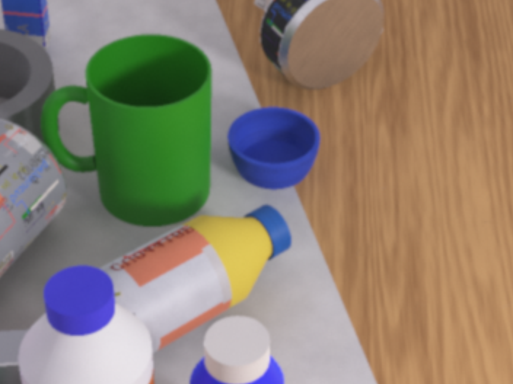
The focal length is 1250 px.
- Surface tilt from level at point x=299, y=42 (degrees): 89
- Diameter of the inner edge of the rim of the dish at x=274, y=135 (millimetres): 54
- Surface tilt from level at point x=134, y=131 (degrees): 89
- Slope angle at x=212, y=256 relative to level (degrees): 31
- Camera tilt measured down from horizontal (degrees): 43
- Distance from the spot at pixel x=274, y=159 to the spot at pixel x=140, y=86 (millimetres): 101
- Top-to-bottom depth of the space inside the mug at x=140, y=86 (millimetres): 88
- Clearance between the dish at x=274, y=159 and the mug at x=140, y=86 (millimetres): 14
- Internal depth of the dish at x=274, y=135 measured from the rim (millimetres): 22
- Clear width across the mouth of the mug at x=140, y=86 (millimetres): 69
